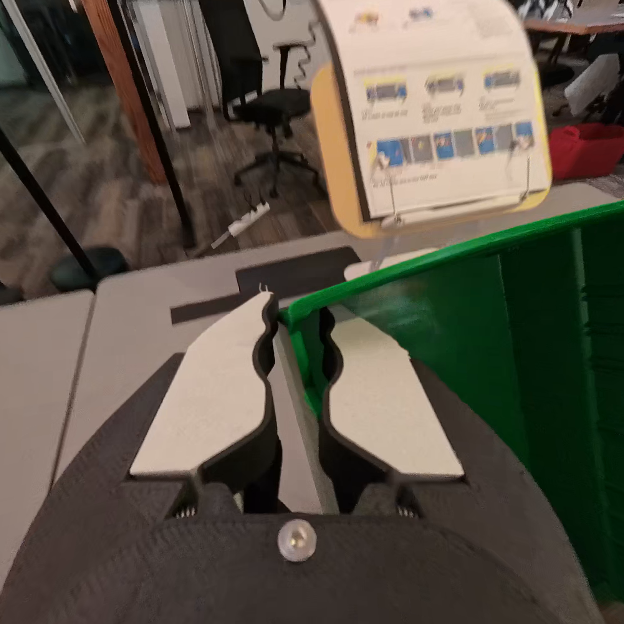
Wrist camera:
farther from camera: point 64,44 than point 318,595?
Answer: Yep.
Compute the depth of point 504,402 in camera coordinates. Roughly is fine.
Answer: Approx. 22 centimeters.
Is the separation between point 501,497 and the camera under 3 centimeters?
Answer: Nope.
